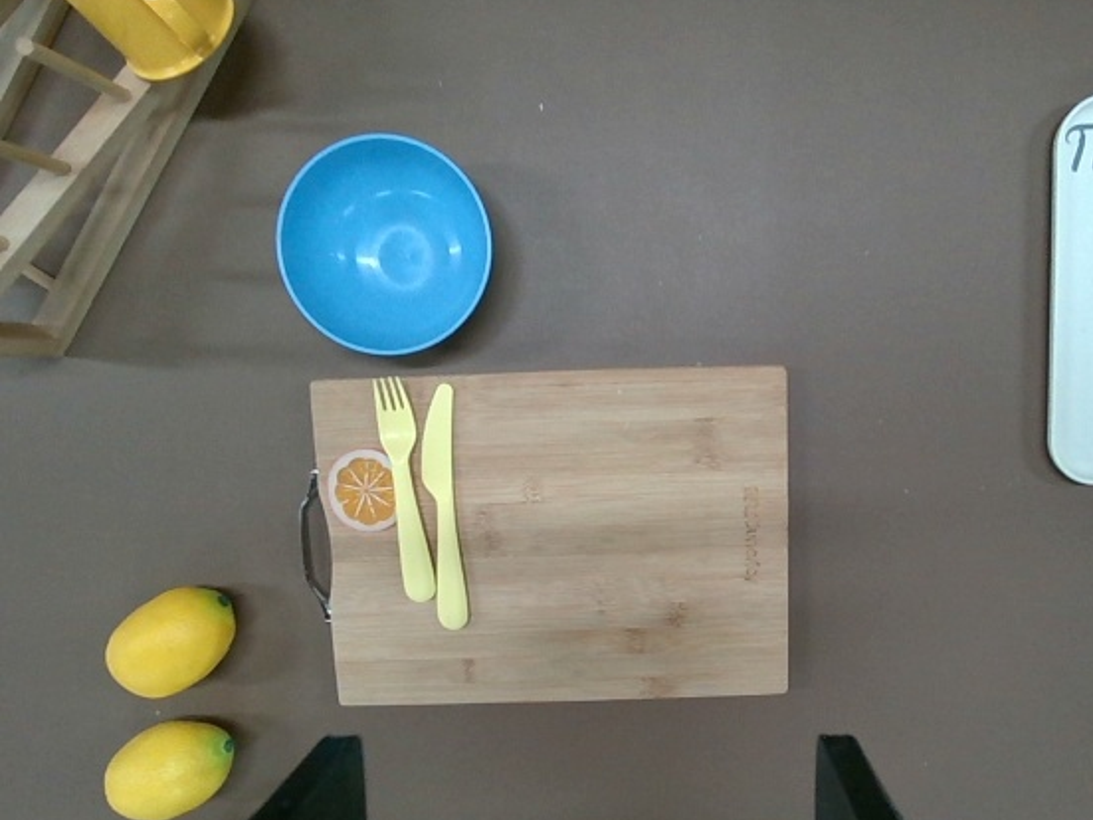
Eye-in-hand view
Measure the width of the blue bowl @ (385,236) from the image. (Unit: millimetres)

Roughly 134 millimetres.

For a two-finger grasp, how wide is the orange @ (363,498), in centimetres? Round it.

5 centimetres wide.

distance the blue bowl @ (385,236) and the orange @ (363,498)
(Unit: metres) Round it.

Straight line: 0.18 metres.

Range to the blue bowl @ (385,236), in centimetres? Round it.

About 52 centimetres.

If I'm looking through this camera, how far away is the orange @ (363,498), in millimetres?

537 millimetres or so.

